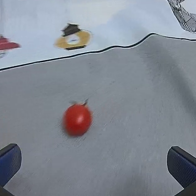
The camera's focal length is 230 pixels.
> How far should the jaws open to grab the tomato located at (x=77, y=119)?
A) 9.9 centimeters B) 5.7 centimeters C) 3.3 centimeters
C
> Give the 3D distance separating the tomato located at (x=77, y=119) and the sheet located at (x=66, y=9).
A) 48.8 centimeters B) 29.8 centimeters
B
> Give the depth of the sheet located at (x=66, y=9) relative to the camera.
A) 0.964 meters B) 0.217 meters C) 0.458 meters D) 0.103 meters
C
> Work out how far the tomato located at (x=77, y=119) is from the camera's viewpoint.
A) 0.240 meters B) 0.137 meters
A
